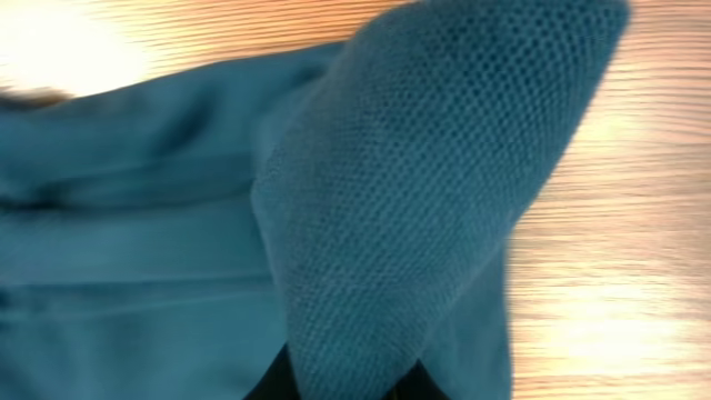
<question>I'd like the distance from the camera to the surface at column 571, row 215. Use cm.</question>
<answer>17.5cm</answer>
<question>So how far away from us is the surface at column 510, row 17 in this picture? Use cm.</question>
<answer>5.6cm</answer>
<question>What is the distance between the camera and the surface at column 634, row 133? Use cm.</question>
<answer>16.6cm</answer>
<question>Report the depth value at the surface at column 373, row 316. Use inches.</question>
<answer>2.5in</answer>
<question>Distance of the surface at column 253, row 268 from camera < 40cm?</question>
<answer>yes</answer>
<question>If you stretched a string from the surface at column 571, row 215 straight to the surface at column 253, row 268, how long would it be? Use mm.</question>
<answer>155mm</answer>
